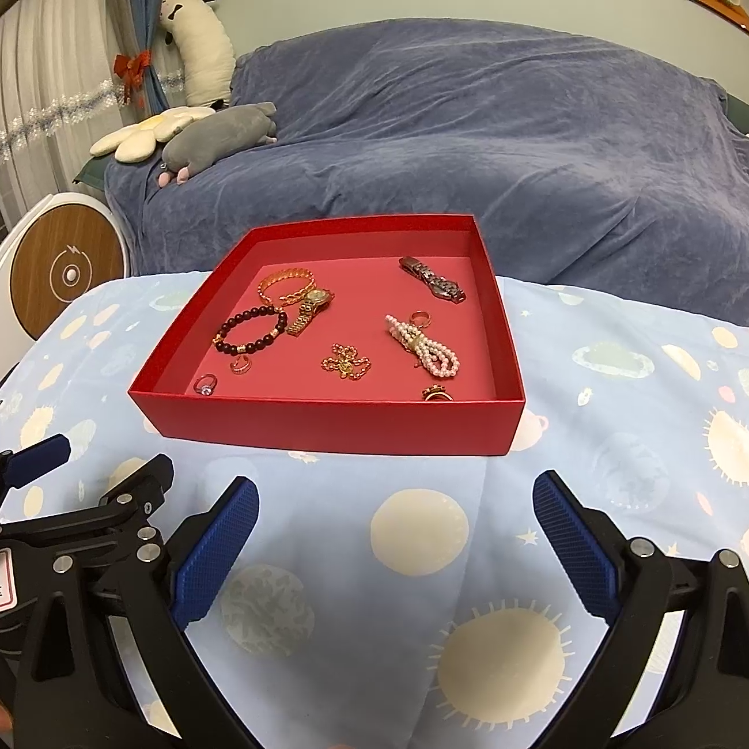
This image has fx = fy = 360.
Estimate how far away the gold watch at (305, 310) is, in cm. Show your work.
True size ≈ 5.0 cm
Opposite edges: (286, 330), (326, 289)
Size in the image = √((326 − 286)² + (330 − 289)²) = 57 px
Depth = focal length × true size ÷ size in the image = 360 × 5.0 ÷ 57 = 31.6 cm
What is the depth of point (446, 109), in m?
0.844
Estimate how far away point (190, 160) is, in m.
0.825
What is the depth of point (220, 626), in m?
0.133
